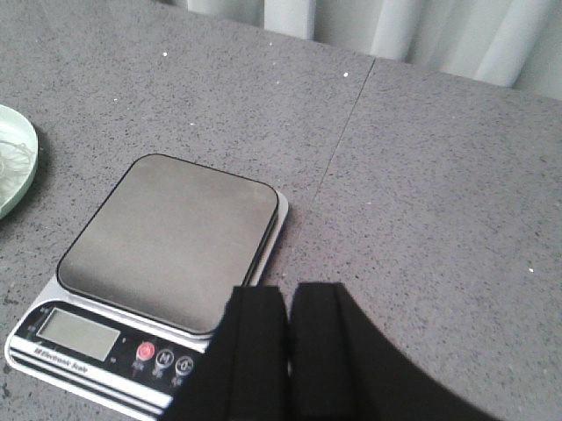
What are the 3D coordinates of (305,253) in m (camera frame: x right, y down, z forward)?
(0.024, 0.046, 0.380)

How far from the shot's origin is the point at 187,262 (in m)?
0.329

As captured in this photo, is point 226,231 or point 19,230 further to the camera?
point 19,230

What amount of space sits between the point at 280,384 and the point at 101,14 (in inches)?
25.36

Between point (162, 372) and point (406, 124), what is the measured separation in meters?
0.356

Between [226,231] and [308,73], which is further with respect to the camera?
[308,73]

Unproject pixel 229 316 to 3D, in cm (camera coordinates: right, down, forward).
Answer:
(-1.1, 2.6, 9.5)

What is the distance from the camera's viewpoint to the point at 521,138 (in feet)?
1.576

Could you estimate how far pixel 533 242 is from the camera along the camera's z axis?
39.6 cm

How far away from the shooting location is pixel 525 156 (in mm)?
463

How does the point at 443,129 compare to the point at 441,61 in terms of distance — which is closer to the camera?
the point at 443,129

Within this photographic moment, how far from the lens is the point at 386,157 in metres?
0.455

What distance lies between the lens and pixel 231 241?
341mm

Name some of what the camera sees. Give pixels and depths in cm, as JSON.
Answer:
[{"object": "tabletop", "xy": [342, 123], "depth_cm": 48.5}]

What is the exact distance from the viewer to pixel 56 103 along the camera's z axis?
19.13 inches

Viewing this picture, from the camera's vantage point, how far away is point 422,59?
56.8 cm

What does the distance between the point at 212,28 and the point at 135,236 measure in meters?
0.362

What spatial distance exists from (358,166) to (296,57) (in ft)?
0.641
